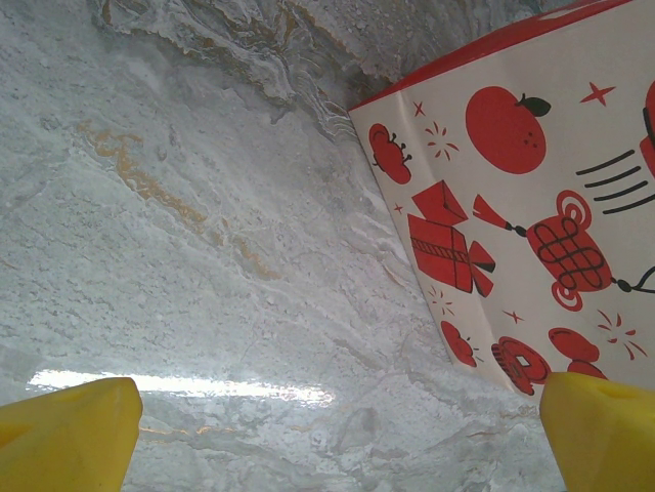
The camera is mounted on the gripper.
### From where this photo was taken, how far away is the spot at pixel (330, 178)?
24.8 cm

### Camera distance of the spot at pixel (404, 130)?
21.5 cm

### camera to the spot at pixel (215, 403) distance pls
22.8 cm

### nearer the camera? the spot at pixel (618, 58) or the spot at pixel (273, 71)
the spot at pixel (618, 58)

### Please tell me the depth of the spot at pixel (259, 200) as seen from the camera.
22.9 cm

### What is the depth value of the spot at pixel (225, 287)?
22.4 cm

